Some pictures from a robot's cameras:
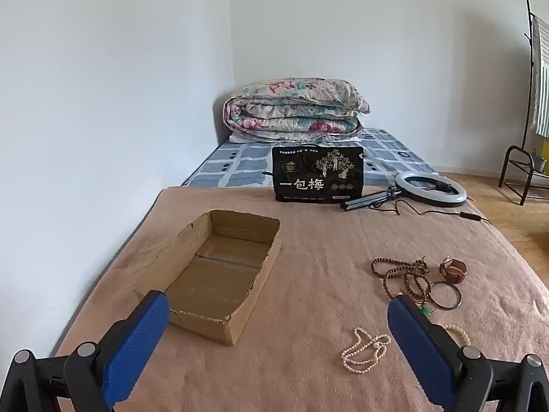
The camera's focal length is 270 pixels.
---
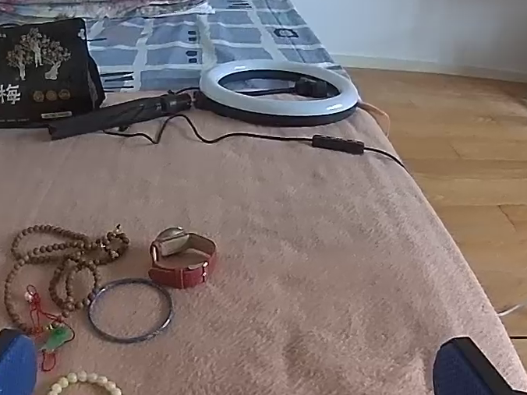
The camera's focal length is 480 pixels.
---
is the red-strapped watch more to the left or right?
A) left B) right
A)
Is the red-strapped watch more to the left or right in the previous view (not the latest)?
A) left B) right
B)
